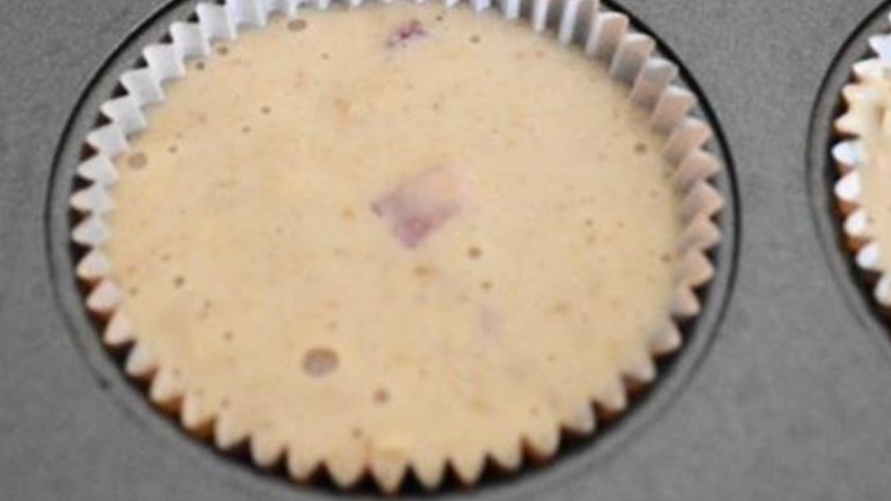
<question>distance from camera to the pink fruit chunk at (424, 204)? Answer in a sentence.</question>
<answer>The pink fruit chunk at (424, 204) is at a depth of 26 cm.</answer>
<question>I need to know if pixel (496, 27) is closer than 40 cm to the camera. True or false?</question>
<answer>True.</answer>
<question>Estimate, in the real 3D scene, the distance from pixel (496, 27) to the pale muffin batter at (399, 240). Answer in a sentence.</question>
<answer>The distance from pixel (496, 27) to the pale muffin batter at (399, 240) is 3 cm.</answer>
